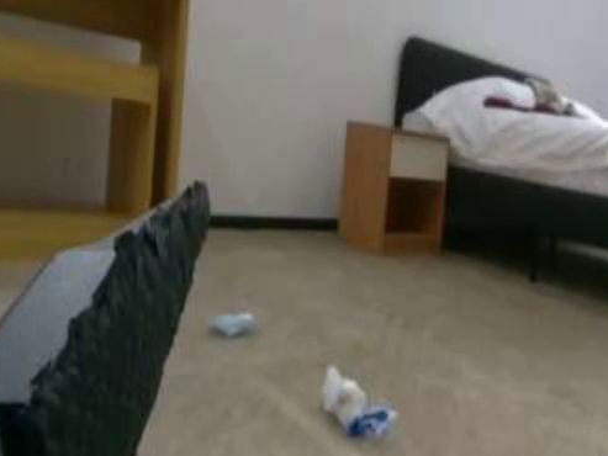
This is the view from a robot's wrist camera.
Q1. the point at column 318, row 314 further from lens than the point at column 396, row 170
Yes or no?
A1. no

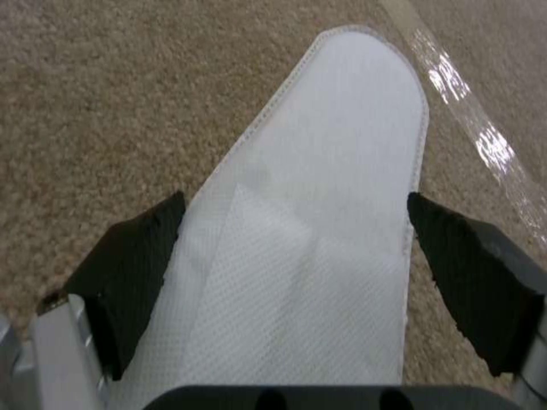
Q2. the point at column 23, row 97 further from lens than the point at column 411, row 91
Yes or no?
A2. no

